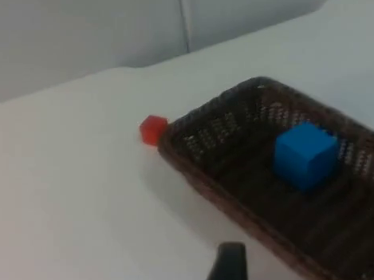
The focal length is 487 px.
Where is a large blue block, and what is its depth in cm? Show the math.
Location: (306, 156)
Edge pixels: (275, 138), (331, 171)
Size in the image = √((331 - 275)² + (171 - 138)²) = 65 px
Real size ≈ 7.6 cm
Depth = focal length · real size / size in the image = 487 · 7.6 / 65 = 56.9 cm
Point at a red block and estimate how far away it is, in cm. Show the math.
Location: (152, 129)
Edge pixels: (144, 144), (158, 116)
Size in the image = √((158 - 144)² + (144 - 116)²) = 31 px
Real size ≈ 4.1 cm
Depth = focal length · real size / size in the image = 487 · 4.1 / 31 = 64.4 cm
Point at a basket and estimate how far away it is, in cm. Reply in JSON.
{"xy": [316, 196], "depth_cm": 54.9}
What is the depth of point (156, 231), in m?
0.539
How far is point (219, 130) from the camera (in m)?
0.602
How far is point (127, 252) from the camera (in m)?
0.521
